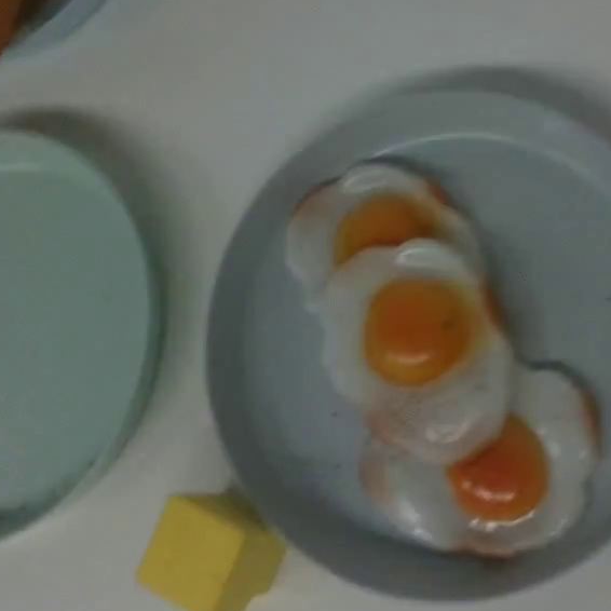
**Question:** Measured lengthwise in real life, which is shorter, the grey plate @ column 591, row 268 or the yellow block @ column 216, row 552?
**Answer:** the yellow block

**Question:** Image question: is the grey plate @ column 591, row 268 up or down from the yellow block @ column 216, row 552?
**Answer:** up

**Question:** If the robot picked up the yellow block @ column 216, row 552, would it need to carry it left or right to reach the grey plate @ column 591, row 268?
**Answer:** right

